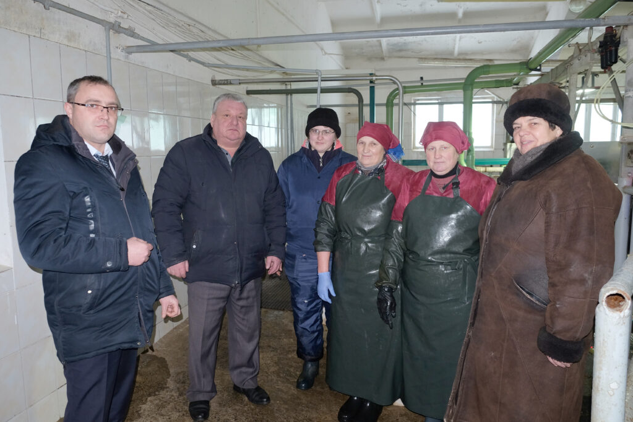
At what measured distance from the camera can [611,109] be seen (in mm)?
8065

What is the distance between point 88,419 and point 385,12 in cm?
689

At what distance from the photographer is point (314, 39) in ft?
6.71

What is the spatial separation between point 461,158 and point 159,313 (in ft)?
9.99

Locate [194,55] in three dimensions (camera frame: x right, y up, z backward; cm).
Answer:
(-94, 120, -324)

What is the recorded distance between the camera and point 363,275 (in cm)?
193

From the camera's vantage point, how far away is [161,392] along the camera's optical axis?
231 cm

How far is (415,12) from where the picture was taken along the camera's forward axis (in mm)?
6761

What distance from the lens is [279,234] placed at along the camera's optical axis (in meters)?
2.21

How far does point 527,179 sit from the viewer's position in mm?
1367

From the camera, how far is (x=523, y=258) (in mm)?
1340

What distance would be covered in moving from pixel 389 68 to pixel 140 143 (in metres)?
7.14

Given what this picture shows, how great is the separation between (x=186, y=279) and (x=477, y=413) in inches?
53.6

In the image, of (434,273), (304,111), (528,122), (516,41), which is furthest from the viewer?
(516,41)

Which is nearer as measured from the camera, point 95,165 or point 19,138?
point 95,165

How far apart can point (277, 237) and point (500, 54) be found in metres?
8.05

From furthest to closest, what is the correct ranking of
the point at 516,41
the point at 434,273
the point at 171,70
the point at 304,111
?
the point at 516,41 > the point at 304,111 > the point at 171,70 > the point at 434,273

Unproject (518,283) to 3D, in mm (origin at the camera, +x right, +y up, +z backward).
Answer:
(655, -236, -1362)

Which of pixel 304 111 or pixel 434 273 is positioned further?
pixel 304 111

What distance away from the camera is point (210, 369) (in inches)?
81.3

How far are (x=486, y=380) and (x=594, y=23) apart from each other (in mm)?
1601

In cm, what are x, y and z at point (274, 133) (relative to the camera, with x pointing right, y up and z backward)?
(-48, 88, -480)

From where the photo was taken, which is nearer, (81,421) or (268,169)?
(81,421)
